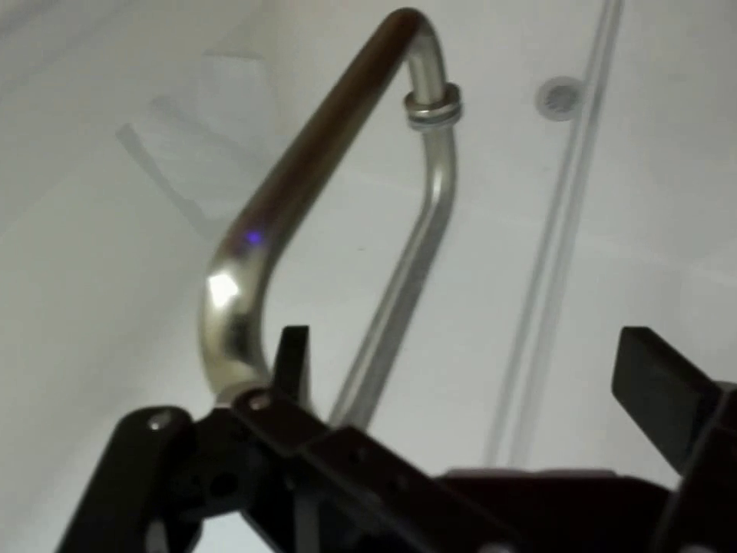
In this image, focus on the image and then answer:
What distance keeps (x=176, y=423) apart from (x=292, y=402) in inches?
0.89

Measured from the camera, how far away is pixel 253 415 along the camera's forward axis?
4.29 inches

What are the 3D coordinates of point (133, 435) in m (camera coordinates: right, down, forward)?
(-0.043, 0.029, 0.102)

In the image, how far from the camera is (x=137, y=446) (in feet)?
0.326

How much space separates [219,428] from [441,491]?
5.0 centimetres

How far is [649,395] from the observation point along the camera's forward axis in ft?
0.468

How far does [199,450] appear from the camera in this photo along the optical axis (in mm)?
109

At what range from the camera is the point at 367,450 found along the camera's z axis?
94mm

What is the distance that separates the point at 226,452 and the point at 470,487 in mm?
48

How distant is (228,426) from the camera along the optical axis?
112mm

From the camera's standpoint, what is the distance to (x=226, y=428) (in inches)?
4.42

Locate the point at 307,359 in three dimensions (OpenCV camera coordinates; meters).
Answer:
(-0.015, 0.021, 0.141)

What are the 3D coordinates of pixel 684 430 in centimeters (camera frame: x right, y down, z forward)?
(7.2, 3.5, 12.9)

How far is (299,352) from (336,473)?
0.055 meters

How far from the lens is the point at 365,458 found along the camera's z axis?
0.090 metres

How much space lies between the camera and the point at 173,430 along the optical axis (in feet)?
0.340
